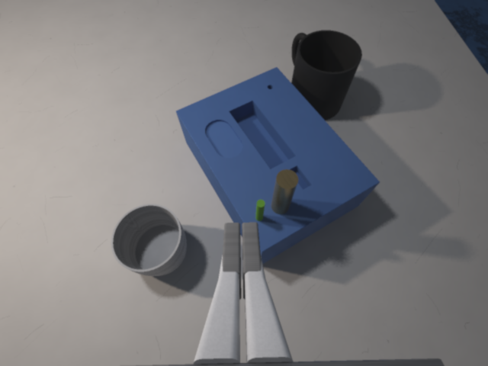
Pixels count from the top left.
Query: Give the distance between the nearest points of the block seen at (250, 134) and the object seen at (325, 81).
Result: 1.9cm
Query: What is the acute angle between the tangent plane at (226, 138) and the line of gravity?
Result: 90 degrees
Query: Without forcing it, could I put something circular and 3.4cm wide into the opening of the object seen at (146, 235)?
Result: yes
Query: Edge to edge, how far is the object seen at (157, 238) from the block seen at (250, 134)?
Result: 5.9cm
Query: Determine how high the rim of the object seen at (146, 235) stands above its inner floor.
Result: 5.6cm
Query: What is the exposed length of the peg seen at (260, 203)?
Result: 4.0cm
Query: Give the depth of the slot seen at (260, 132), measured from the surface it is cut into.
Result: 2.3cm
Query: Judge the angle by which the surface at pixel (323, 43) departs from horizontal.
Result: 90 degrees
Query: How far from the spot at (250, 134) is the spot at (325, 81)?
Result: 12.3cm
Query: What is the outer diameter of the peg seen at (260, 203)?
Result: 0.8cm
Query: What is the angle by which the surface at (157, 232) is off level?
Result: 0 degrees
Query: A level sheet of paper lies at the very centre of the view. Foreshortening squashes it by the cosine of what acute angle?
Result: 27 degrees
